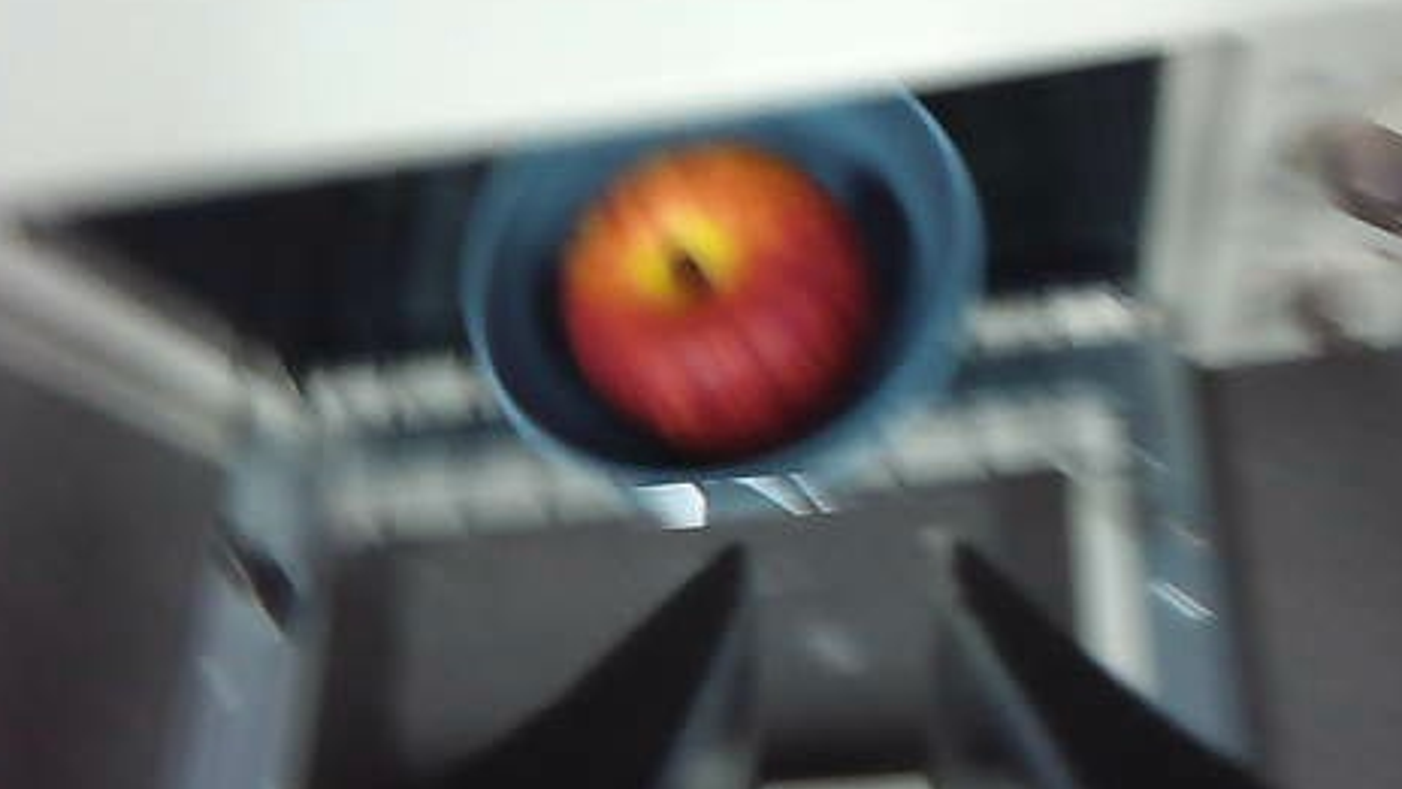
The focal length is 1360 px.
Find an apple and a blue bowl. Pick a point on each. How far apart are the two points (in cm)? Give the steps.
Apple: pixel (720, 309), depth ~ 30.2 cm
Blue bowl: pixel (880, 152), depth ~ 32.4 cm
Offset in the image plane ~ 5.2 cm
Depth offset = 32.4 - 30.2 = 2.2 cm
Distance = sqrt(offset in the image plane**2 + depth offset**2) = sqrt(5.2**2 + 2.2**2) = 5.6 cm
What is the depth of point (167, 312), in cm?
34.5
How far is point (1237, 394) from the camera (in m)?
0.421
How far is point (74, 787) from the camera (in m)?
0.424
